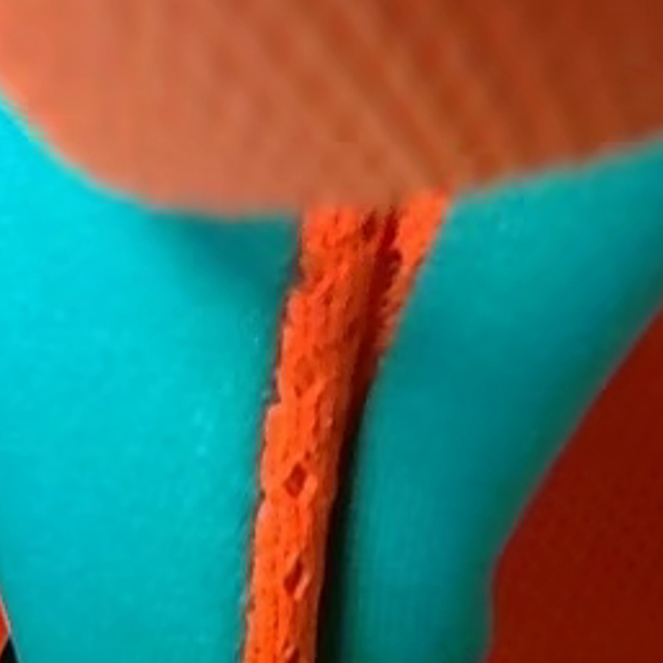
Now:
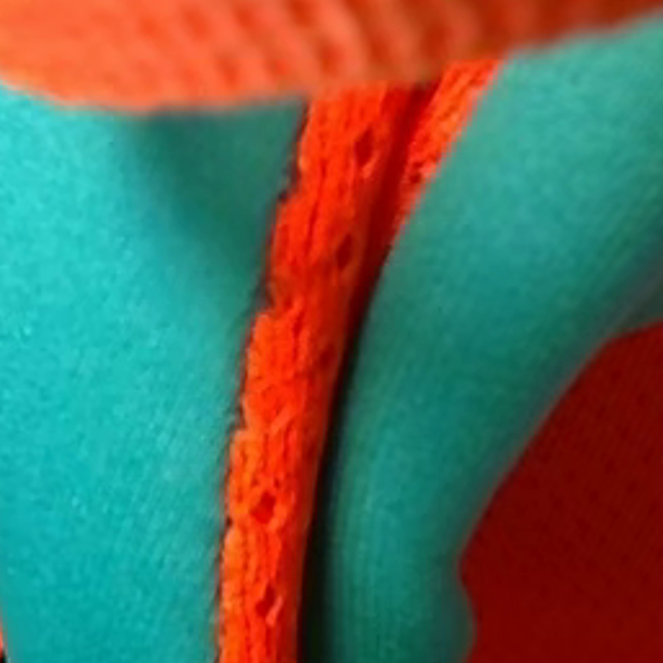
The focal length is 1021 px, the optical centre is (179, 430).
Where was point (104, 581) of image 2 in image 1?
moved
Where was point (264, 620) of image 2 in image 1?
moved
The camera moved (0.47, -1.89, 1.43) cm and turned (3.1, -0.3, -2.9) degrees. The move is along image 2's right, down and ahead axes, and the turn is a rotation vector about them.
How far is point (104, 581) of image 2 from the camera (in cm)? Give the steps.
In image 1: it moved, so can't triangulate
Estimated depth ≈ 6.5 cm
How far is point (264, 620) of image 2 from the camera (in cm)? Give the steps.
In image 1: it moved, so can't triangulate
Estimated depth ≈ 6.4 cm
